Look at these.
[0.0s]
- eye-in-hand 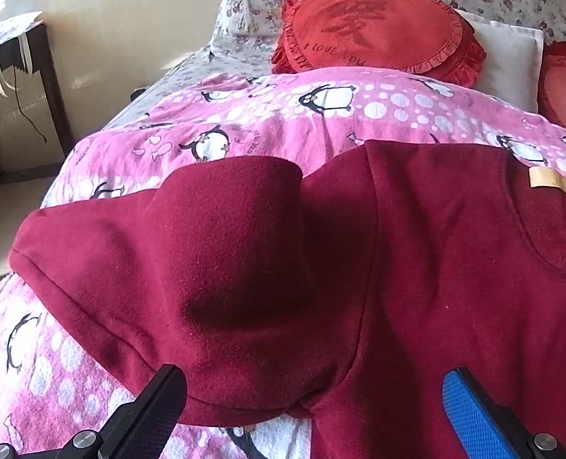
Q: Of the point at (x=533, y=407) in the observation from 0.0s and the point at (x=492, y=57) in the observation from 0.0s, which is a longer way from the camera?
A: point at (x=492, y=57) in the observation from 0.0s
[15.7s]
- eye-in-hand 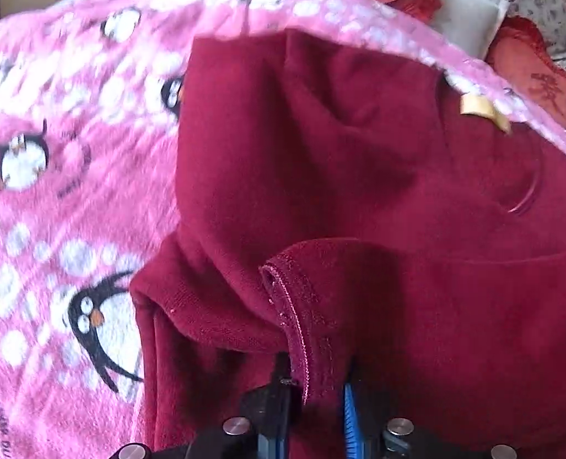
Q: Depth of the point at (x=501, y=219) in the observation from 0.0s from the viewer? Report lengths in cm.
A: 20.2
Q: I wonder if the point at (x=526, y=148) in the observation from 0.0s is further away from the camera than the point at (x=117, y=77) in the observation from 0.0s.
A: No.
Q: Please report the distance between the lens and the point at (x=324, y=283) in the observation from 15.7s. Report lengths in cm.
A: 11.0
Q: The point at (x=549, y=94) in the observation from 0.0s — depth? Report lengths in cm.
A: 59.9
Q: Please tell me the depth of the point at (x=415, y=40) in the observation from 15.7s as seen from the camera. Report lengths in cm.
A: 27.7
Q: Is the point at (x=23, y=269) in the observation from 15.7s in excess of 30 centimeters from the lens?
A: No.
